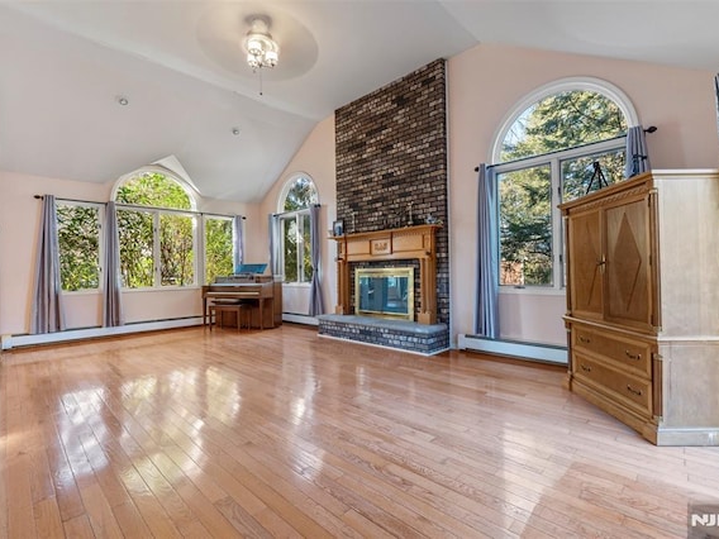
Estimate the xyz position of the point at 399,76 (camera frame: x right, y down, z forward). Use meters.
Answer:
(0.59, -2.85, 5.35)

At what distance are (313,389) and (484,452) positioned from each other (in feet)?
5.51

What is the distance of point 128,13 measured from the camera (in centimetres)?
394

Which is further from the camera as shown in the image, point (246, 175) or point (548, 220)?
point (246, 175)

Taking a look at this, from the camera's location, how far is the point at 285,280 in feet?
25.4

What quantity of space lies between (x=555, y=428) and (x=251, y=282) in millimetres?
5613

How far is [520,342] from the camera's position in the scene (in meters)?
4.29

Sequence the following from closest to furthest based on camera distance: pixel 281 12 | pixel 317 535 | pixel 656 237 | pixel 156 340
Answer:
pixel 317 535
pixel 656 237
pixel 281 12
pixel 156 340

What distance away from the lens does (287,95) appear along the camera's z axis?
5820mm

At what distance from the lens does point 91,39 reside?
439 centimetres

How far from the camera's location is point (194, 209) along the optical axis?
7.44 meters

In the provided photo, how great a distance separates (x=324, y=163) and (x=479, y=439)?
5.65 metres

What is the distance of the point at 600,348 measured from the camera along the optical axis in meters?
2.85

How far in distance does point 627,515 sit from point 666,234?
167cm

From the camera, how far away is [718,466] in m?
1.99

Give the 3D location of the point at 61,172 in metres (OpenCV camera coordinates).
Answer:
(-4.65, -1.51, 5.72)

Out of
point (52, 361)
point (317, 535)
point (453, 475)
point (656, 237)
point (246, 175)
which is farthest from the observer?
point (246, 175)

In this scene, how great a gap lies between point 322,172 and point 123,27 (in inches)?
138

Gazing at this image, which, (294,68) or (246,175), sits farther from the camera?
(246,175)

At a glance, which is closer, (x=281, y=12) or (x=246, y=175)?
(x=281, y=12)

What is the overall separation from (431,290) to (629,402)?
8.79 feet

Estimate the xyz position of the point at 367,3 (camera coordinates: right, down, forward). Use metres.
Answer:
(0.09, -2.79, 3.80)

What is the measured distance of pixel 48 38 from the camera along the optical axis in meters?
4.22
